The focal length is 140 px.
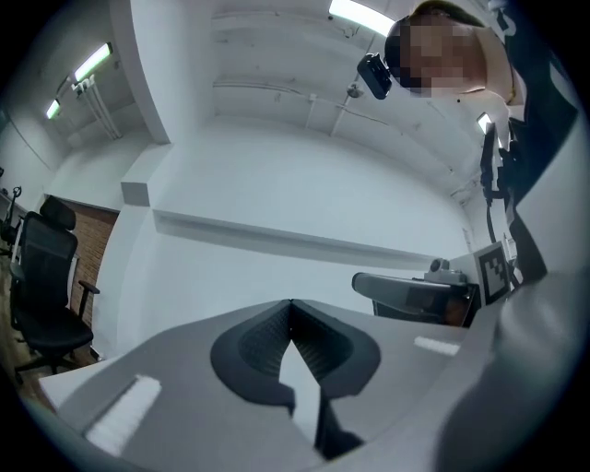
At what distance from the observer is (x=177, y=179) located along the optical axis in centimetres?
106.4

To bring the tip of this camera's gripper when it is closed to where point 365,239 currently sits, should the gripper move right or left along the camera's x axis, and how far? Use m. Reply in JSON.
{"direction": "right", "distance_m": 0.658}

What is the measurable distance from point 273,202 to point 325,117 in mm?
1605

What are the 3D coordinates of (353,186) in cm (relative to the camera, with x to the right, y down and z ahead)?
(67.7, -53.4, 146.5)

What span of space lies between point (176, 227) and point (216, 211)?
1.487ft

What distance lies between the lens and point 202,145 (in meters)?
1.288

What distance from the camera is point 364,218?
1309 millimetres

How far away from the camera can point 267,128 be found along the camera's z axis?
1615 mm

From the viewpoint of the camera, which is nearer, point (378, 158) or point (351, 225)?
point (351, 225)

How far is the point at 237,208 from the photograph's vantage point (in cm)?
106.7

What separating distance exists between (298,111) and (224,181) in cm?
151.8

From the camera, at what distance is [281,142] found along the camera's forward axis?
5.014ft

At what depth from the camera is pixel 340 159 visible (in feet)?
5.317

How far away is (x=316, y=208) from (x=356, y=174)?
839 millimetres

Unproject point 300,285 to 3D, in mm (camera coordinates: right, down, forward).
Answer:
(56, 414, 1069)

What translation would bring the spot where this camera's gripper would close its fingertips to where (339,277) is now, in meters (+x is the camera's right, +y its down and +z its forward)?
(0.391, 0.327, 1.039)

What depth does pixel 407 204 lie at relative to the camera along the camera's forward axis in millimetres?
1611

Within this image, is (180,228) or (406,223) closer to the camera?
(180,228)

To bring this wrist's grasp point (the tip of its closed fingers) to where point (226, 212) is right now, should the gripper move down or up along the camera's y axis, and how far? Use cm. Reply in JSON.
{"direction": "up", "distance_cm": 22.1}

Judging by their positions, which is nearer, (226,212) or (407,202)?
(226,212)

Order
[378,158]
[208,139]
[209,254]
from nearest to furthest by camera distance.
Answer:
1. [209,254]
2. [208,139]
3. [378,158]

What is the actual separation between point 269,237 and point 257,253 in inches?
6.65

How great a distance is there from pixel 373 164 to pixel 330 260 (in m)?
1.638

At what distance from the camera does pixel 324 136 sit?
178.3cm

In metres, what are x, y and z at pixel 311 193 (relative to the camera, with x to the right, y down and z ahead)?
(0.164, -0.386, 1.287)

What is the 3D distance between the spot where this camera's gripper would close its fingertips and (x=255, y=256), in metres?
1.035

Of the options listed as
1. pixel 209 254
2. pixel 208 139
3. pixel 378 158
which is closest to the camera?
pixel 209 254
